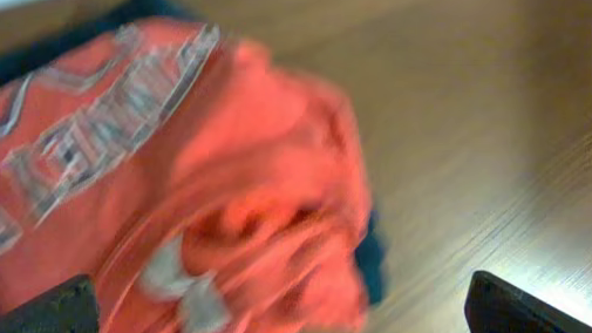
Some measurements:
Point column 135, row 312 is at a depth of 209 mm.
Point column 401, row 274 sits 338 mm from the camera.
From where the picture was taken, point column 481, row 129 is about 404 mm away.
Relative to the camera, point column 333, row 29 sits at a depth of 402 mm.
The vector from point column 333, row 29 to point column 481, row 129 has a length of 188 mm.
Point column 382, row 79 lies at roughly 396 mm from the camera.
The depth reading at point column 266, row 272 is 214 mm.
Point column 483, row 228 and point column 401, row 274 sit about 100 mm from each other.
